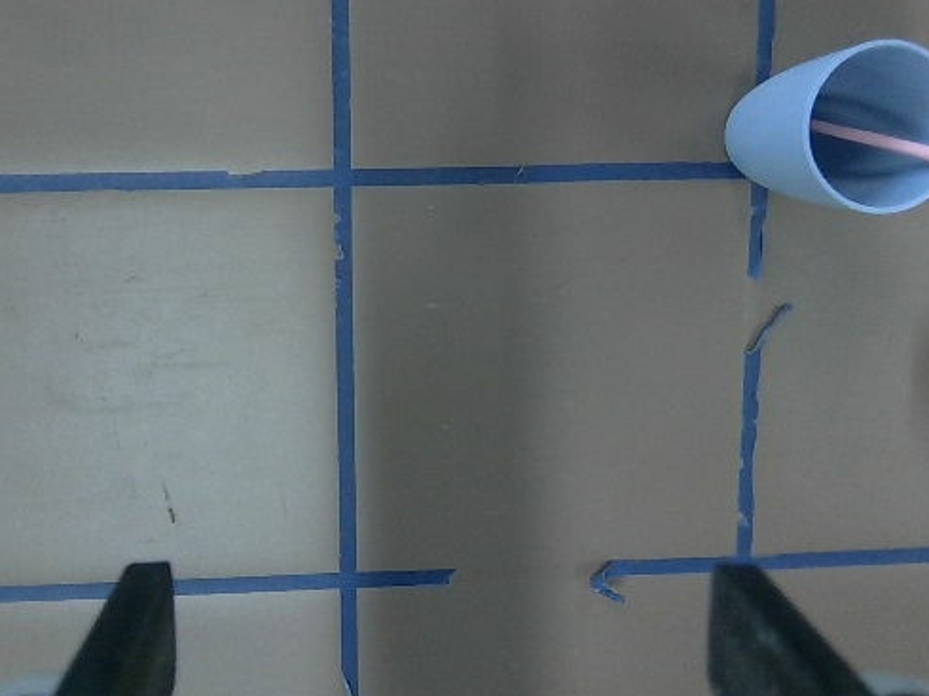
For the cup at (780,129), what's the left/right correction for the gripper?
Right: 19cm
If the end effector travels 14cm straight along where it's pointed, does it stop short of the cup at (780,129)?
Yep
What's the tool-frame vertical offset between the gripper's line and the cup at (780,129)?
Up: 9cm
